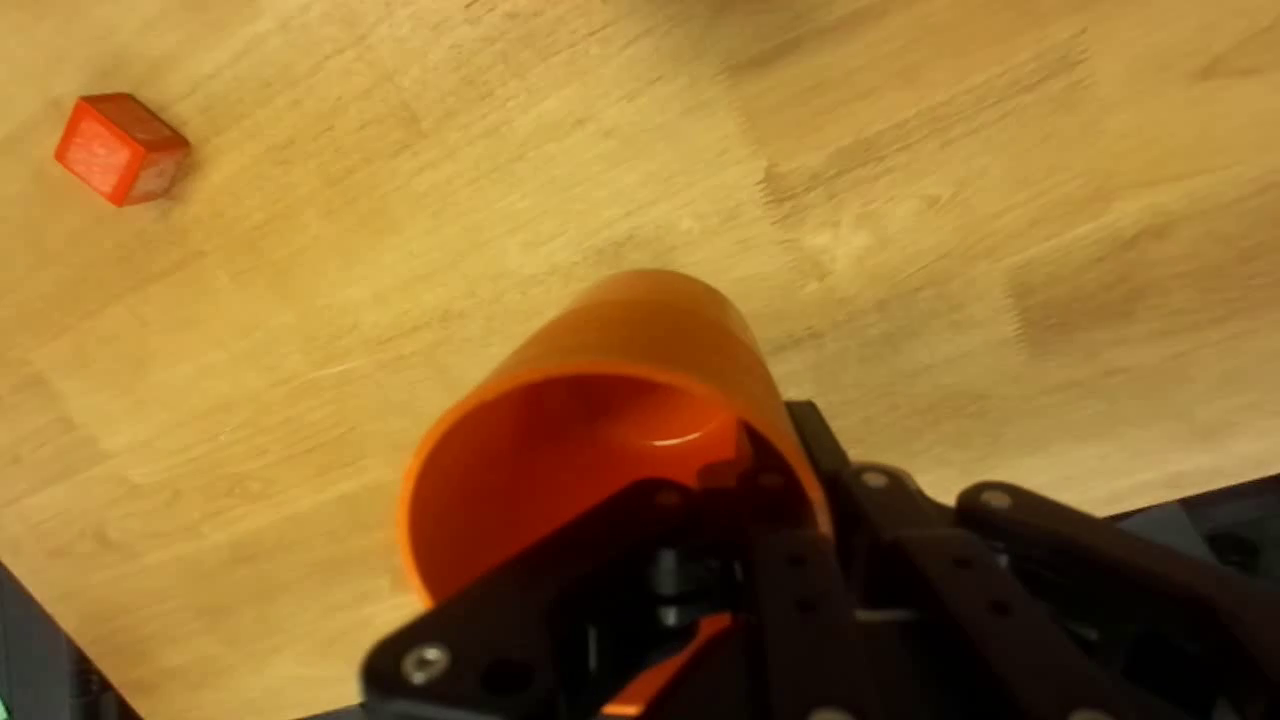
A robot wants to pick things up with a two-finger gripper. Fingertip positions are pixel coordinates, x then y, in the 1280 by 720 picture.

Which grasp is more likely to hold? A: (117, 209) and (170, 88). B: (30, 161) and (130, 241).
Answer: A

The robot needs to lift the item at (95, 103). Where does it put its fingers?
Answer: [[62, 86], [211, 206]]

